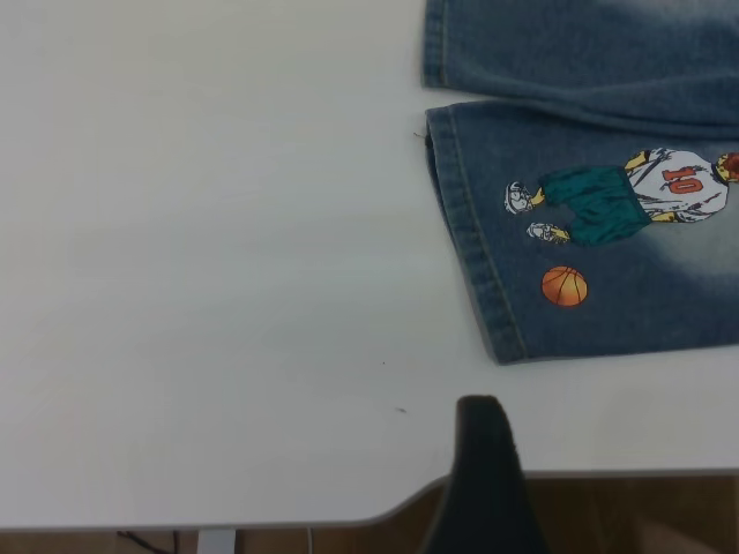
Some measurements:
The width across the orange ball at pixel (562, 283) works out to three centimetres.
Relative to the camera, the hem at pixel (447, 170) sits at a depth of forty-six centimetres.
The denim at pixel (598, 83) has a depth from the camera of forty-nine centimetres.
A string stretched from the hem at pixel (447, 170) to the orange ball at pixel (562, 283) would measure eleven centimetres.
